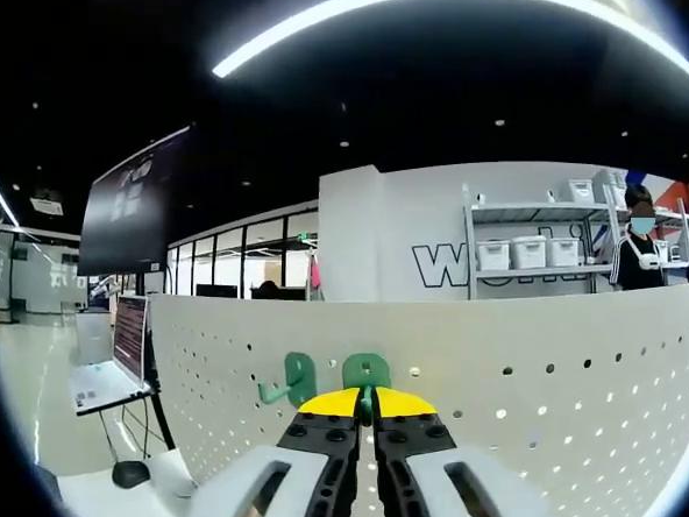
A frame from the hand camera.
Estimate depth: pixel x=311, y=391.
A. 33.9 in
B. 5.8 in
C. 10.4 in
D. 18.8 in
B
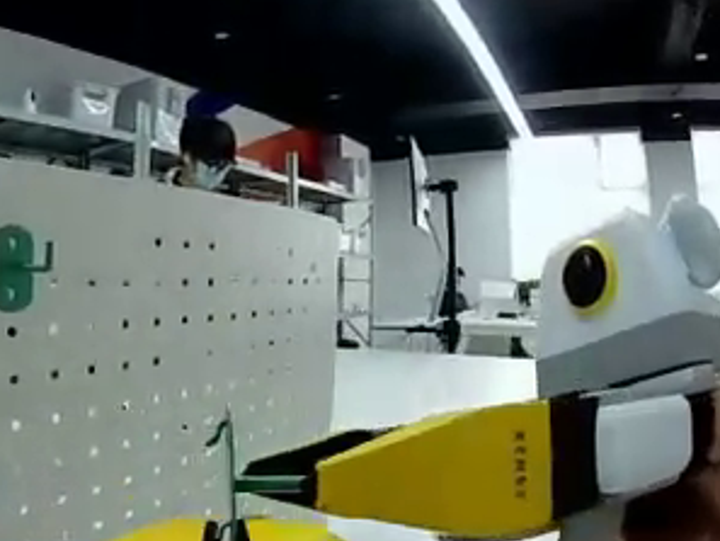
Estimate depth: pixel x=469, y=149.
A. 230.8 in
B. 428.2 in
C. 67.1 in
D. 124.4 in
A
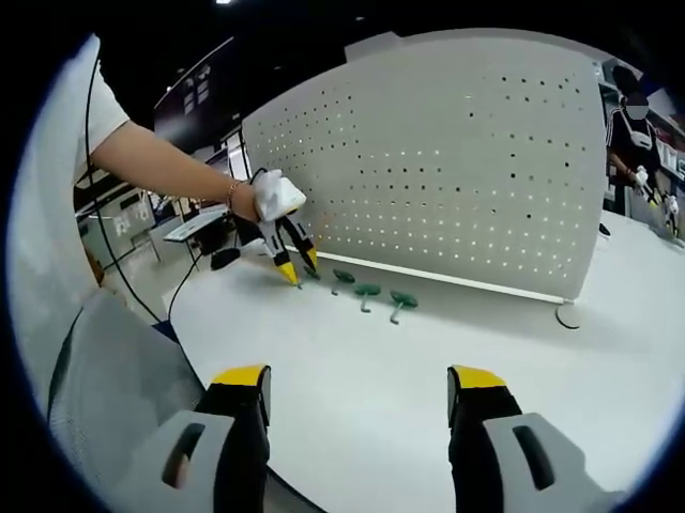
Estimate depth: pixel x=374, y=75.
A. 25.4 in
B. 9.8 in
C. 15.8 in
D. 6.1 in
B
